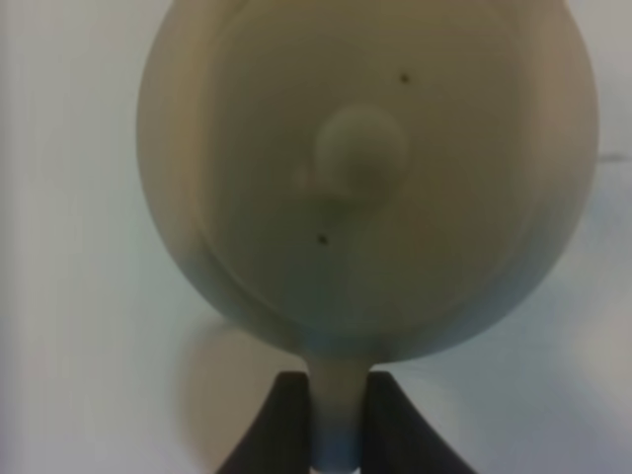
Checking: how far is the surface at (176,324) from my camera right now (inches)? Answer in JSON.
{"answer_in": 14.2}
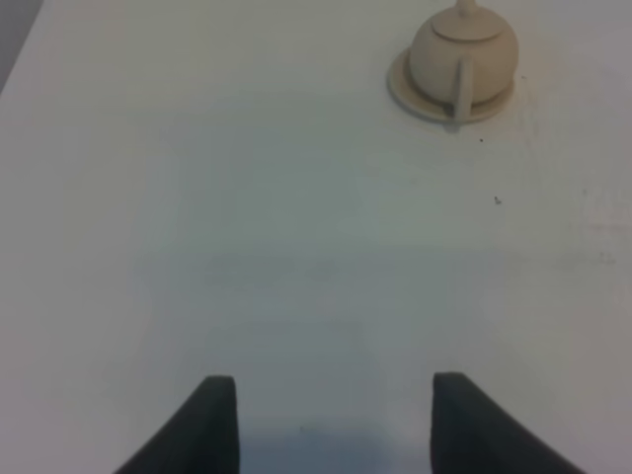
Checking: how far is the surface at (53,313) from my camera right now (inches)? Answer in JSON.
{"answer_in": 16.2}
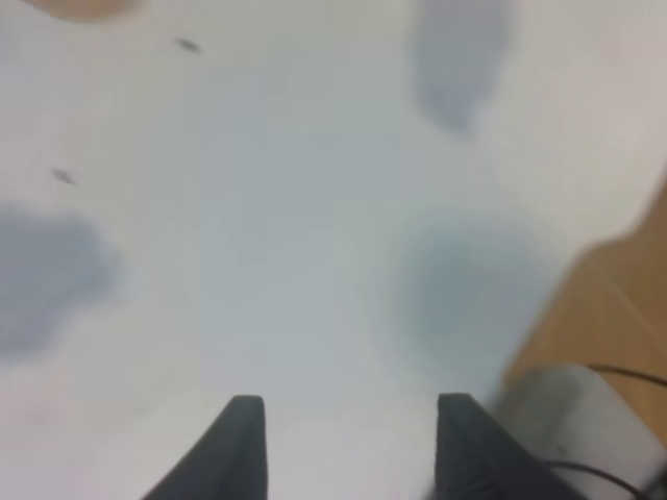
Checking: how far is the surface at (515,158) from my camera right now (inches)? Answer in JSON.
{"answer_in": 15.3}
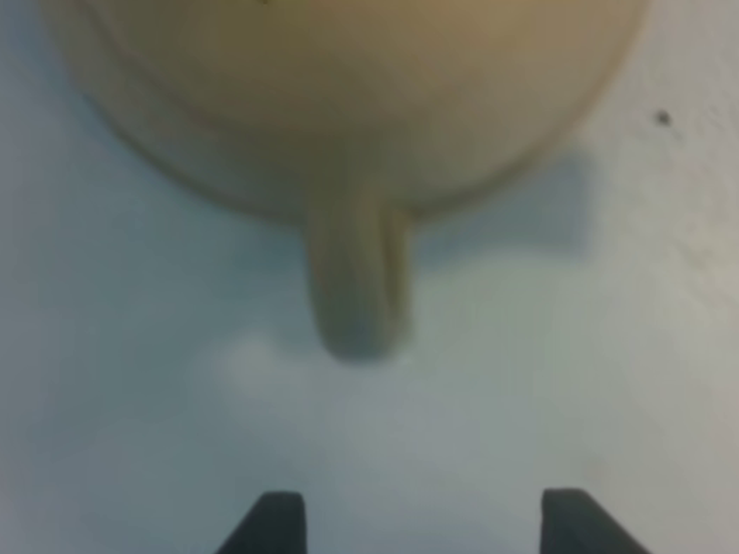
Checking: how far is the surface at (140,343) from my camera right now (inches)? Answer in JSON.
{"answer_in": 8.2}
